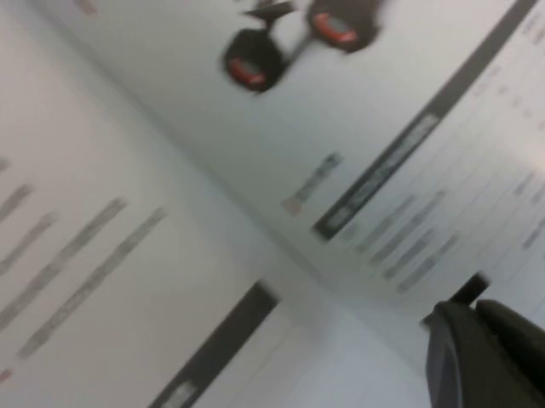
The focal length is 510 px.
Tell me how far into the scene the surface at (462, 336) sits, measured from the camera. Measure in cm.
~9.2 cm
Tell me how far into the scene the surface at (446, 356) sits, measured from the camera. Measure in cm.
~9.9 cm
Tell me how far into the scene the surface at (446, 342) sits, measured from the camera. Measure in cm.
~9.9 cm
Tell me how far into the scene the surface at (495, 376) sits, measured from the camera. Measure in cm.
~7.7 cm
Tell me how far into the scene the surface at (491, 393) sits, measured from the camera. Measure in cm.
~7.2 cm
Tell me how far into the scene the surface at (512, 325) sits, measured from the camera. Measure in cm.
~9.6 cm
